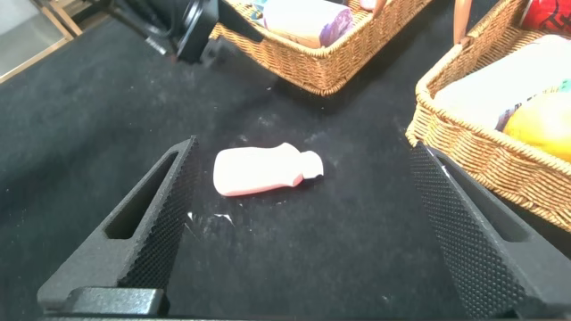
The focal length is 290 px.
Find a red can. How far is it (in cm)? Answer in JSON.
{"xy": [548, 16], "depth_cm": 33.0}
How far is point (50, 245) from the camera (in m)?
0.344
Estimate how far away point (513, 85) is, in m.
0.257
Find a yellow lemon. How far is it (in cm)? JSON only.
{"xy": [538, 126], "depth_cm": 22.4}
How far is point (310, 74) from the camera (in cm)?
36.8
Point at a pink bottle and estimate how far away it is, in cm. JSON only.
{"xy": [254, 169], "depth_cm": 30.7}
